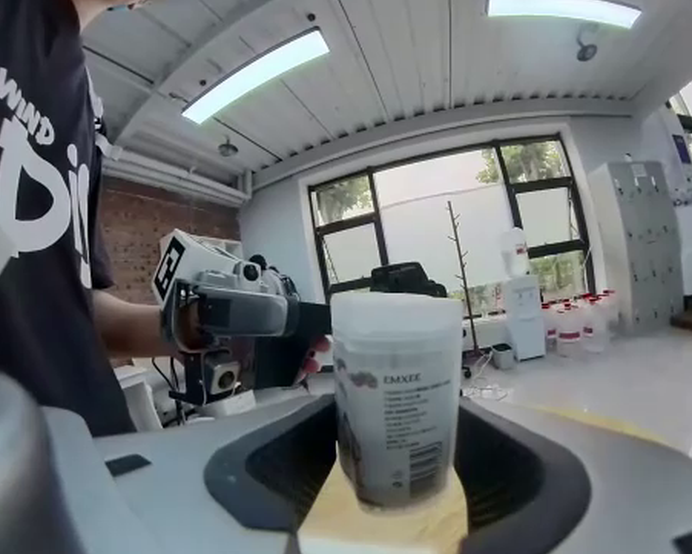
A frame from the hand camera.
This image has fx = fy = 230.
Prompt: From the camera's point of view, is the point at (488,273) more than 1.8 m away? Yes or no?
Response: Yes.

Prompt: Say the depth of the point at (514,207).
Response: 2.29 m.

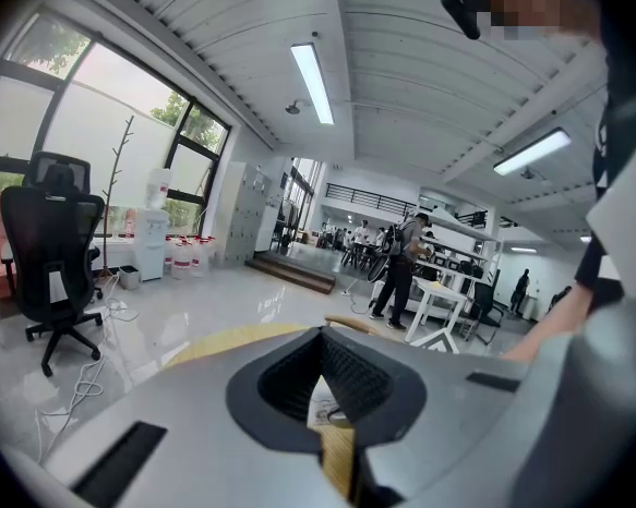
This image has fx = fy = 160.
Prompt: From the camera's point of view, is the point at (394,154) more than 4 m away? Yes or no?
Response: No.

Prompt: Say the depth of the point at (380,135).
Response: 2.33 m.

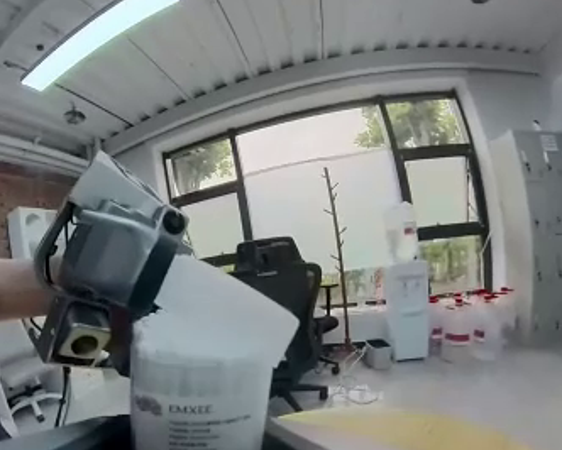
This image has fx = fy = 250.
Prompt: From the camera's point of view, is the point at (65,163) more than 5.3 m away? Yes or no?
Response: No.

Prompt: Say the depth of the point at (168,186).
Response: 3.15 m.

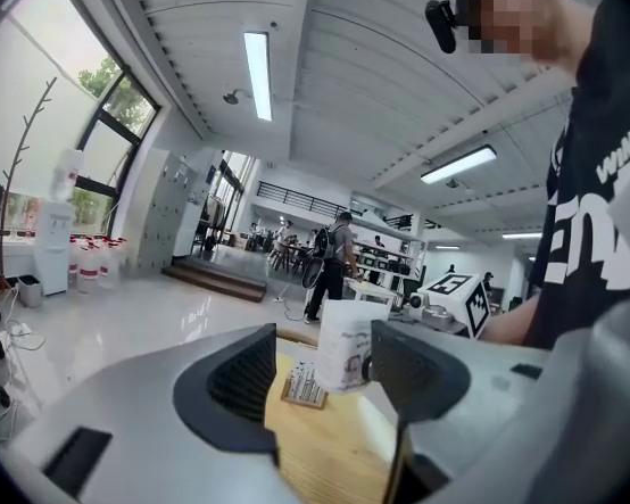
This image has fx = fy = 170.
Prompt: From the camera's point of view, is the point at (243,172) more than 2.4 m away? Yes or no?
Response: Yes.

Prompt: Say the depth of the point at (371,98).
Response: 1.47 m.

